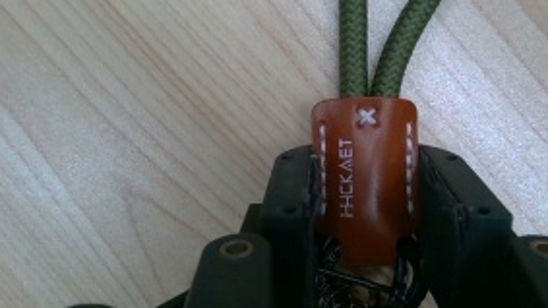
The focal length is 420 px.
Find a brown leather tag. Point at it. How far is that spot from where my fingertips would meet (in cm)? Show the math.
Where the fingertips would meet: at (363, 181), depth ≈ 11.2 cm
Brown leather tag: at (363, 126), depth ≈ 8.2 cm
Forward = object depth - fingertip depth = 8.2 - 11.2 = -3.0 cm
Right of the fingertips ≈ -0.2 cm
Down from the fingertips ≈ -1.2 cm
Total distance = sqrt(forward^2 + right^2 + down^2) = sqrt((-3.0)^2 + (-0.2)^2 + (-1.2)^2) = 3.2 cm
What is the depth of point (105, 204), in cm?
11.3
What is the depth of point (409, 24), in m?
0.10
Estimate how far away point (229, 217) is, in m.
0.11
